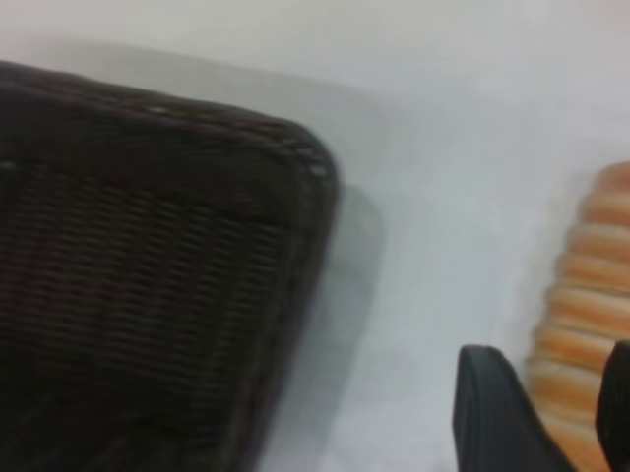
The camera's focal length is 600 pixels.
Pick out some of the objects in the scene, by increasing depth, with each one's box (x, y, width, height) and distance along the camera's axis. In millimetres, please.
1. orange ridged bread: [529, 162, 101, 310]; 264 mm
2. black plastic basket: [0, 64, 337, 408]; 356 mm

